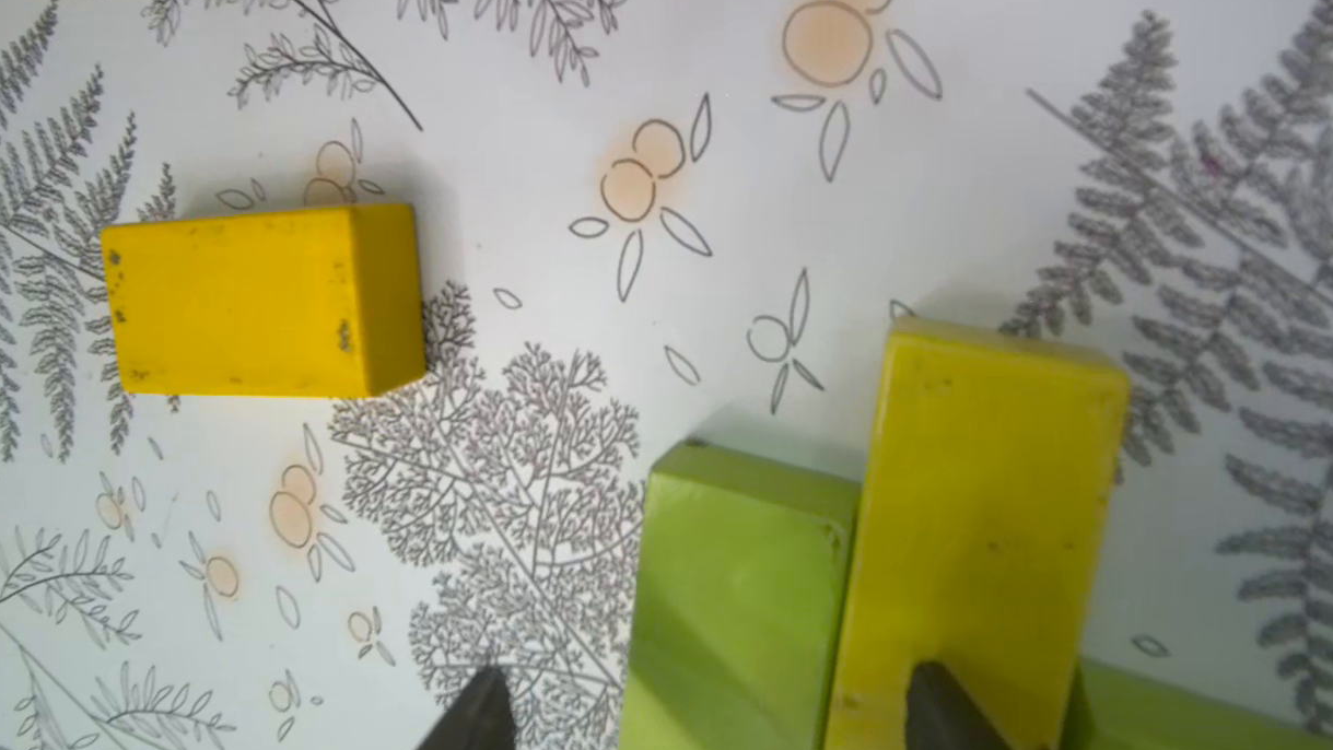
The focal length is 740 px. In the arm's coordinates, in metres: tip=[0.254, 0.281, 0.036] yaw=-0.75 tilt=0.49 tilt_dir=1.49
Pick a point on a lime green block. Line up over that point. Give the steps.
Lime green block: at (743, 562)
Going straight down, the gripper lands at: (730, 653)
Error right in the image ≈ 0.003 m
Error up in the image ≈ 0.013 m
Image right, in the arm's axes = (cos(yaw), sin(yaw)) = (cos(-0.75), sin(-0.75)) = (0.732, -0.682)
Image up, in the arm's axes = (-sin(yaw), cos(yaw)) = (0.682, 0.732)
Move = error right · image right + error up · image up = 0.003 · (0.732, -0.682) + 0.013 · (0.682, 0.732) = (0.011, 0.007) m
Goal = tip + move = (0.254, 0.281) + (0.011, 0.007) = (0.265, 0.288) m
Distance to move = √(0.011² + 0.007²) = 0.013 m
Lined up to begin with (within 0.02 m)? 0.013 < 0.02, so yes
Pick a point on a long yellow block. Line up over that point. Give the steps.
Long yellow block: at (998, 430)
Going straight down, the gripper lands at: (730, 653)
Error right in the image ≈ 0.034 m
Error up in the image ≈ 0.035 m
Image right, in the arm's axes = (cos(yaw), sin(yaw)) = (cos(-0.75), sin(-0.75)) = (0.732, -0.682)
Image up, in the arm's axes = (-sin(yaw), cos(yaw)) = (0.682, 0.732)
Move = error right · image right + error up · image up = 0.034 · (0.732, -0.682) + 0.035 · (0.682, 0.732) = (0.049, 0.002) m
Goal = tip + move = (0.254, 0.281) + (0.049, 0.002) = (0.303, 0.283) m
Distance to move = √(0.049² + 0.002²) = 0.049 m
Lined up to begin with (within 0.02 m)? 0.049 ≥ 0.02, so no
